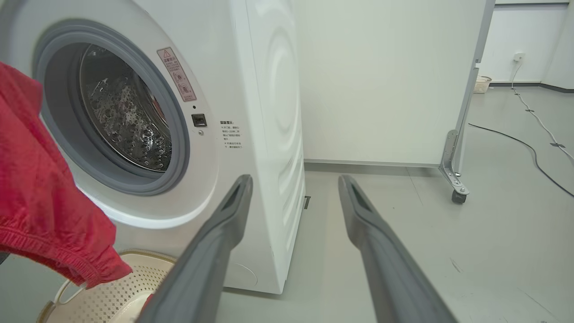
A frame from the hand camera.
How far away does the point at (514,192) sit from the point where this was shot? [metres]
0.819 m
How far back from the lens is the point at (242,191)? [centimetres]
9.1 cm
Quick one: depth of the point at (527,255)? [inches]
23.1 in
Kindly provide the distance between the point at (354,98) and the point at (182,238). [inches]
28.8 in
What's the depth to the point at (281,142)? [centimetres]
48.2 cm
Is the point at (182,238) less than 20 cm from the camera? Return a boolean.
false
